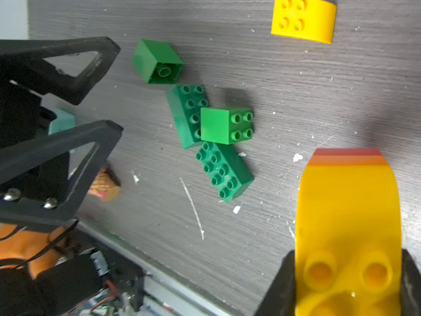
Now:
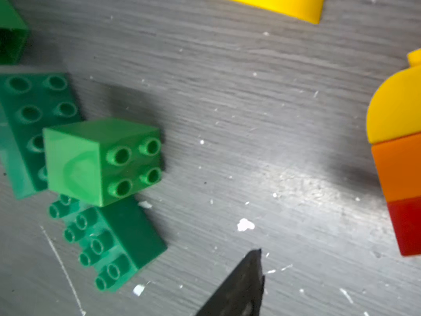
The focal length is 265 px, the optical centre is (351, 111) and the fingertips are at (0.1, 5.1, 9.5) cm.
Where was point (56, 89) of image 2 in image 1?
[199, 92]
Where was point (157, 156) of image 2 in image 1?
[250, 123]
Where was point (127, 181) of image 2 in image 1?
[239, 132]
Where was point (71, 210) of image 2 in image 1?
[208, 154]
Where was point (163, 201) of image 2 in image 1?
[252, 151]
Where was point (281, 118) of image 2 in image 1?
[315, 93]
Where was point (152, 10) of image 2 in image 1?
[248, 46]
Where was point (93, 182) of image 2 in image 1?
[224, 131]
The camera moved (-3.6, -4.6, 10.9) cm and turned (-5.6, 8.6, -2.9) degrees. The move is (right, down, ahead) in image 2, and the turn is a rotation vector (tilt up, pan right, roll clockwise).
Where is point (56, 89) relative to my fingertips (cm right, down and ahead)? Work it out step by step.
Match in image 1: (199, 92)
Lens distortion: small
Corrected for the turn = (199, 92) rotated by (5.6, -8.6, 2.9) degrees = (140, 52)
Disparity in x = 140 - 56 = 84 px
Pixels from centre = 140 - 351 = -211 px
Depth = (focal length * move right - pixels from centre * move ahead) / disparity = (265 * (-3.6) - (-211) * 10.9) / 84 = (-954 - (-2299.9)) / 84 = 1345.9 / 84 = 16.0 cm
Right of the camera = (x - centre x) * depth / focal length = (56 - 351) * 16.0 / 265 = -17.8 cm
Down from the camera = (y - centre y) * depth / focal length = (89 - 111) * 16.0 / 265 = -1.3 cm
Offset = (right, down, depth) - fingertips = (-17.8, -1.3, 16.0) - (0.1, 5.1, 9.5) = (-17.9, -6.4, 6.5) cm
Would closing now pinch that exact spot? no
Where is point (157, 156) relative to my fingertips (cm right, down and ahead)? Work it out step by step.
Match in image 1: (250, 123)
Lens distortion: small
Corrected for the turn = (250, 123) rotated by (5.6, -8.6, 2.9) degrees = (201, 90)
Disparity in y = 90 - 156 = -66 px
Pixels from centre = 90 - 111 = -21 px
Depth = (focal length * move down - pixels from centre * move ahead) / disparity = (265 * (-4.6) - (-21) * 10.9) / (-66) = (-1219 - (-228.9)) / (-66) = -990.1 / (-66) = 15.0 cm
Right of the camera = (x - centre x) * depth / focal length = (157 - 351) * 15.0 / 265 = -11.0 cm
Down from the camera = (y - centre y) * depth / focal length = (156 - 111) * 15.0 / 265 = 2.5 cm
Offset = (right, down, depth) - fingertips = (-11.0, 2.5, 15.0) - (0.1, 5.1, 9.5) = (-11.1, -2.6, 5.5) cm
Would closing now pinch that exact spot? no
